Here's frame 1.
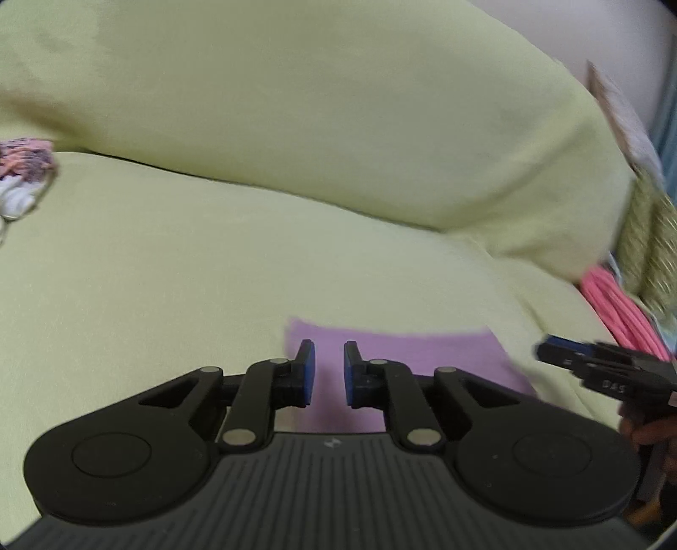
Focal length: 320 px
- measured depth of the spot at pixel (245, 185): 0.420m
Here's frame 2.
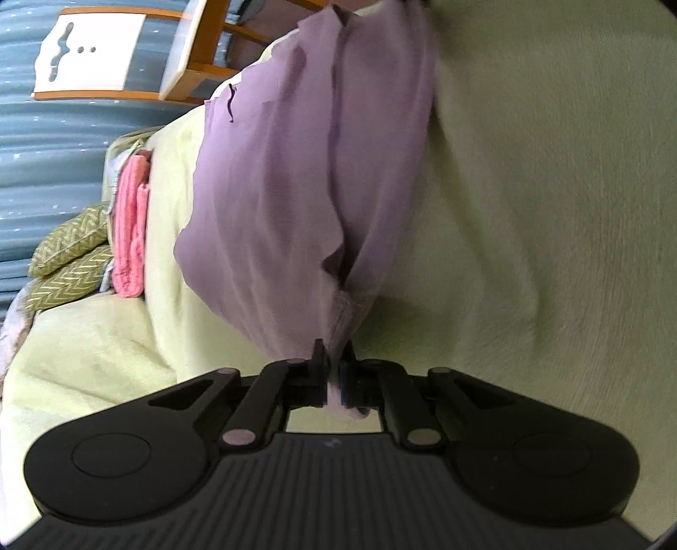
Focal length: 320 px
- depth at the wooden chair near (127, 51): 0.672m
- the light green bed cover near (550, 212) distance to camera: 0.104m
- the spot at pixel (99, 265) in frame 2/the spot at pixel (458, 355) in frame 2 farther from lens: The spot at pixel (99, 265) in frame 2
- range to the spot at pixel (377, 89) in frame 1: 0.372m
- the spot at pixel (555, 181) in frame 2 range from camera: 0.100m
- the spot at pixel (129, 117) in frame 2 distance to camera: 1.064m
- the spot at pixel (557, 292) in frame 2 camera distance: 0.103m
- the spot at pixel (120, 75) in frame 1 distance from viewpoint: 0.280m
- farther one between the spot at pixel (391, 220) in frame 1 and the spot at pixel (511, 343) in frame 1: The spot at pixel (391, 220) in frame 1
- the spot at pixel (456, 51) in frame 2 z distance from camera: 0.123m
